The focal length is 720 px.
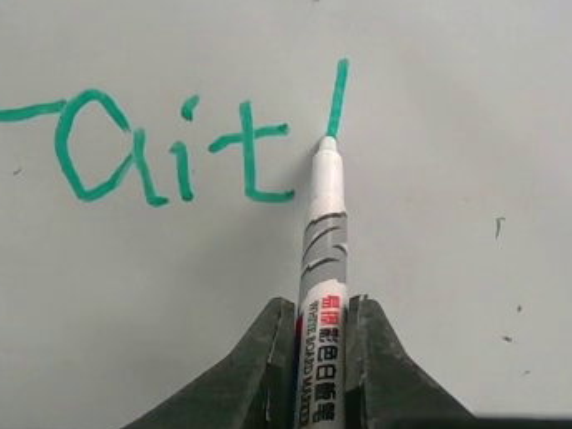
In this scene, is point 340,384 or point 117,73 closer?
point 340,384

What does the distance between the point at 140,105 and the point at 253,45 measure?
0.032m

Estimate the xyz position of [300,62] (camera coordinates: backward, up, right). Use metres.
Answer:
(-0.179, 0.037, 0.004)

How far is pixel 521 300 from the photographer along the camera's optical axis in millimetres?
220

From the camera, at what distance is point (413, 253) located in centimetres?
21.0

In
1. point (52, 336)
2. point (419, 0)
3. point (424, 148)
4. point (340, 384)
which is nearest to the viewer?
point (340, 384)

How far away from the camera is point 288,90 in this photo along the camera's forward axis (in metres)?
0.182

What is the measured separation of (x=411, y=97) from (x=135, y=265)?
9.0 cm

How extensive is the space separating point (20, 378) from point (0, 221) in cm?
5.8

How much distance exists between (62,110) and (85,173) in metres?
0.018

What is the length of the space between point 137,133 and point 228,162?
0.079ft

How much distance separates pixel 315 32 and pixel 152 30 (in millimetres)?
38

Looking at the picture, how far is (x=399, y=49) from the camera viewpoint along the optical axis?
0.581 ft

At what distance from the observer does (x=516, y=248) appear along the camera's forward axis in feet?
0.688

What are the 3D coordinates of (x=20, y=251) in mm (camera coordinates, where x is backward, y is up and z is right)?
(-206, -10, -72)

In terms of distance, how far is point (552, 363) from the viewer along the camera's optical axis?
0.234m

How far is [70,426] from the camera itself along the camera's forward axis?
0.244m

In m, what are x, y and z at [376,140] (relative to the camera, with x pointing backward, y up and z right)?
(-0.190, 0.019, 0.024)

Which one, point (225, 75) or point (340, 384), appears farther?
point (225, 75)

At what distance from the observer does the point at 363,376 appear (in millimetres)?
100

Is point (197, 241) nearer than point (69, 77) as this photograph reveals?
No

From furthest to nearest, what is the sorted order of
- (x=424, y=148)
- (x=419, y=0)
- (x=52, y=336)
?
(x=52, y=336) > (x=424, y=148) > (x=419, y=0)

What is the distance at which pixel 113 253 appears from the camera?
20.7 centimetres
